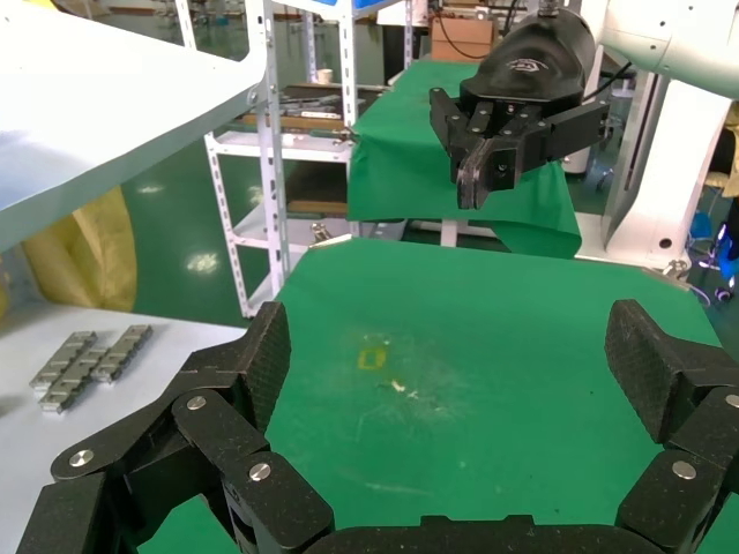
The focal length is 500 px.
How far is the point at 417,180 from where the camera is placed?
137.4 cm

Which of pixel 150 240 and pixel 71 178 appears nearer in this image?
pixel 71 178

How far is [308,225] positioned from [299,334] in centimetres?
132.0

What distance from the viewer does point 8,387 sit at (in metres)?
0.73

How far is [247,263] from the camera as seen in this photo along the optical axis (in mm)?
2285

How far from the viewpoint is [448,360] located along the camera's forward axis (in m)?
0.60

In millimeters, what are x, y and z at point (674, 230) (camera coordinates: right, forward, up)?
(1147, 1792, 176)

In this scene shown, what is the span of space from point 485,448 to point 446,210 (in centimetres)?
99.7

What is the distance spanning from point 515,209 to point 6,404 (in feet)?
3.85

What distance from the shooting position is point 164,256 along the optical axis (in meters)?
2.40

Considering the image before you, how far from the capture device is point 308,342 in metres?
0.62

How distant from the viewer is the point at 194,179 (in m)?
3.12

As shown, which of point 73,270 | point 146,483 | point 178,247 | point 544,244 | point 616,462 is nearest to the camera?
point 146,483

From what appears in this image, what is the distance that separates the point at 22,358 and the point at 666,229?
1.95 meters

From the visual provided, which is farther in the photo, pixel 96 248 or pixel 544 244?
pixel 544 244

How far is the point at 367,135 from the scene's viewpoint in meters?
1.33

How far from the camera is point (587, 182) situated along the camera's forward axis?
312.1 centimetres

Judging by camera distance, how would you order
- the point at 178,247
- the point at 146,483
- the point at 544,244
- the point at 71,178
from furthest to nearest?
the point at 178,247 → the point at 544,244 → the point at 71,178 → the point at 146,483

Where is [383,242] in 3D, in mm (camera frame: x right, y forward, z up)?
(25, 832, 56)

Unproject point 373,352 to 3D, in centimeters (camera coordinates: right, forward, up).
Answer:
(0.6, 60.7, -9.1)

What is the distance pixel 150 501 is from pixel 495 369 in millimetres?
519

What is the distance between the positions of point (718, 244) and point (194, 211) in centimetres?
255.8

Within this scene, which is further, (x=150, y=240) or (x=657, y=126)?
(x=150, y=240)
